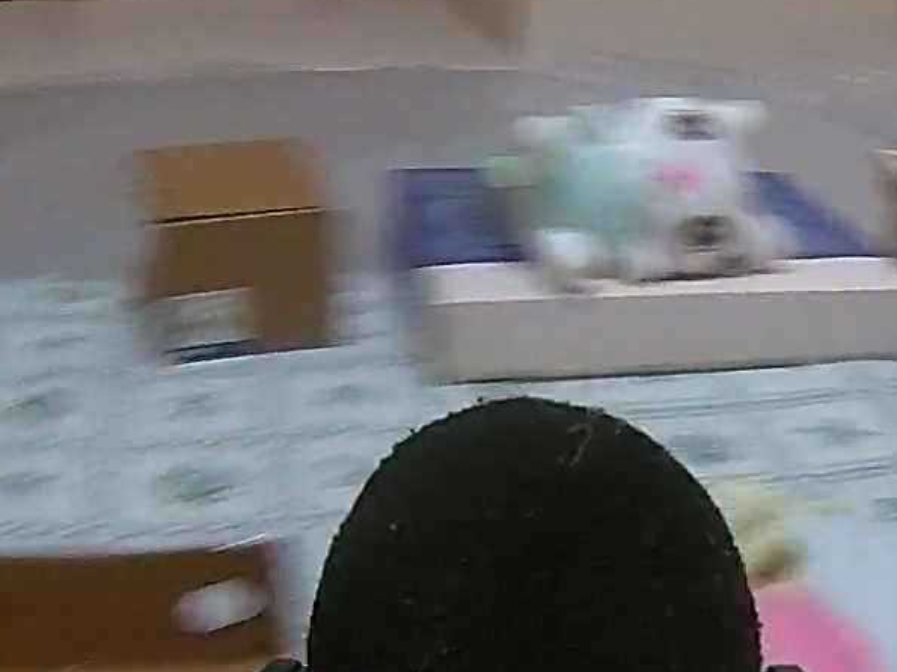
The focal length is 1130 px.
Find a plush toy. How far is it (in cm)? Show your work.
Location: (638, 190)
Edges: (513, 204), (750, 180)
Size in the image = sqrt((750 - 513)^2 + (204 - 180)^2) = 238 px
Real size: about 16.1 cm
Depth = focal length * real size / size in the image = 1130 * 16.1 / 238 = 76.4 cm
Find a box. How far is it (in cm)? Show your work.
Location: (235, 217)
Edges: (147, 250), (329, 245)
Size in the image = sqrt((329 - 147)^2 + (250 - 245)^2) = 182 px
Real size: about 12.0 cm
Depth = focal length * real size / size in the image = 1130 * 12.0 / 182 = 74.5 cm
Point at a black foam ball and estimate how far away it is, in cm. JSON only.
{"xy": [537, 626], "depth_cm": 12.8}
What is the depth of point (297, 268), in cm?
72.6
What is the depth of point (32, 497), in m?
0.575
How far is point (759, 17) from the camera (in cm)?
159.7
